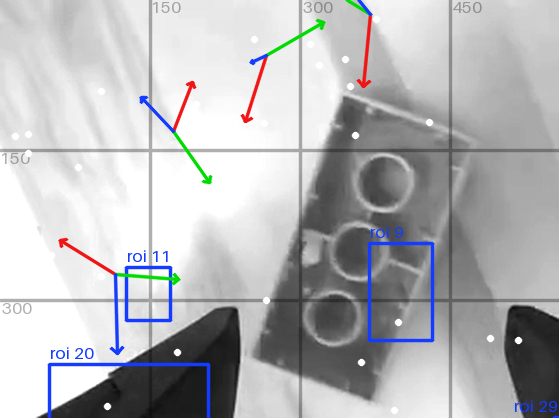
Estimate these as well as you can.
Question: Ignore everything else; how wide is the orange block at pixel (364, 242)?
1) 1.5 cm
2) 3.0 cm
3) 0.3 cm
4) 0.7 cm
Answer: 2

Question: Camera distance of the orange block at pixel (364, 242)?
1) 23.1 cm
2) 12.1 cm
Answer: 2

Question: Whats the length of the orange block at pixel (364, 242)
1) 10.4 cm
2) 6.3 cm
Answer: 2

